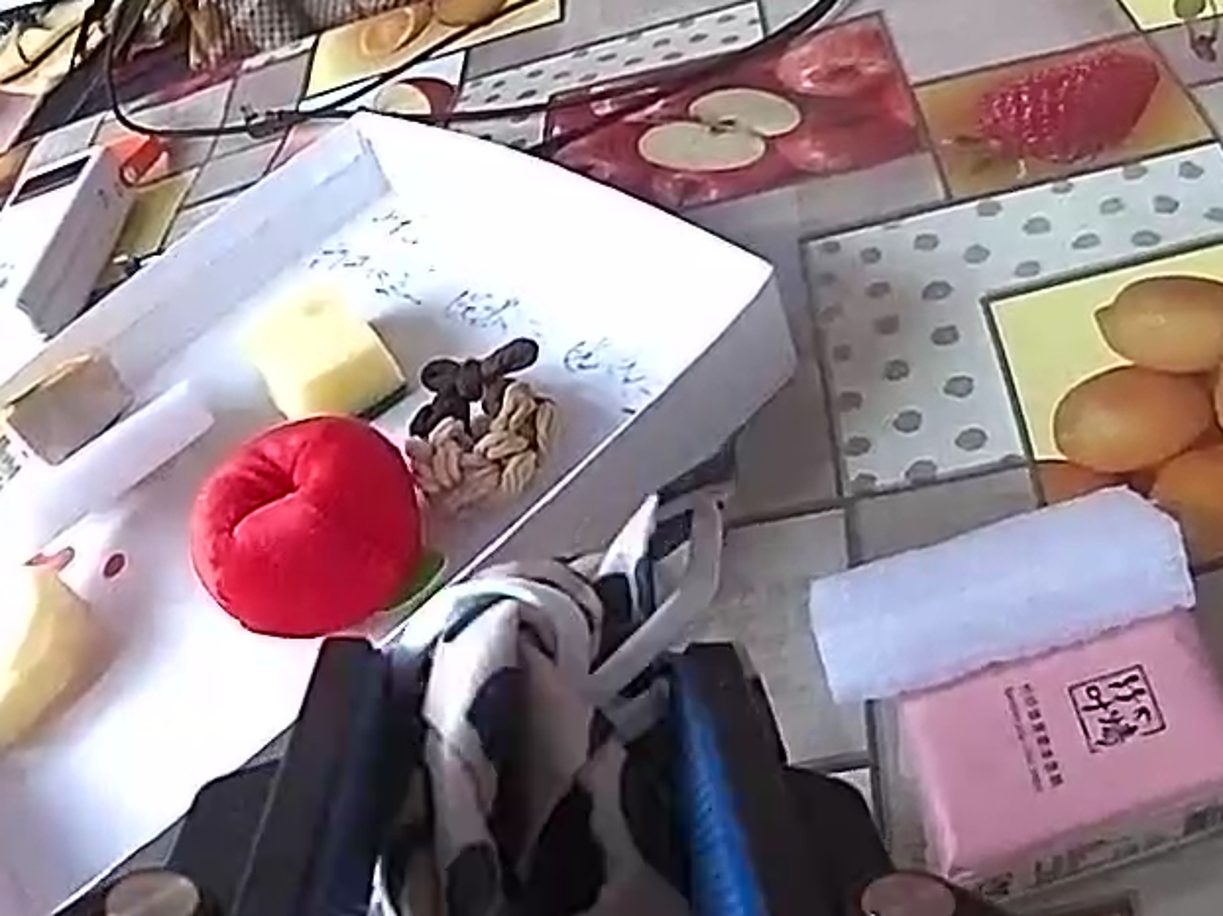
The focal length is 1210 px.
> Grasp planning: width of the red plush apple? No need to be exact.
About 3 in.
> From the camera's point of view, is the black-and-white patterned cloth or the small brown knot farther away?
The small brown knot.
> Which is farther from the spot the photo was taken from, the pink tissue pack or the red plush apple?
The red plush apple.
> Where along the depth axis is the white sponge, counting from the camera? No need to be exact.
About 10 in.
